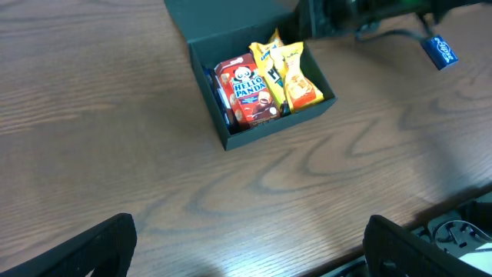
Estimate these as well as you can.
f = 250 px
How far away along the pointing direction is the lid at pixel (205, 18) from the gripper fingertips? It's 0.433 m.
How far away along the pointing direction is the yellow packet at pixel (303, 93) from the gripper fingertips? It's 0.356 m.
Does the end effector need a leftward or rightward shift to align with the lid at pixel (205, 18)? Left.
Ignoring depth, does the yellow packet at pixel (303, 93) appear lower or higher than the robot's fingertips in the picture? In the picture, the yellow packet at pixel (303, 93) appears higher than the robot's fingertips.
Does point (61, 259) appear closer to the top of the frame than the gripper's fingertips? Nope.
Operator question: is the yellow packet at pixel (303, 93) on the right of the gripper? yep
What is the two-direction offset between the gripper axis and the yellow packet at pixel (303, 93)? Go 0.096 m right and 0.049 m down.
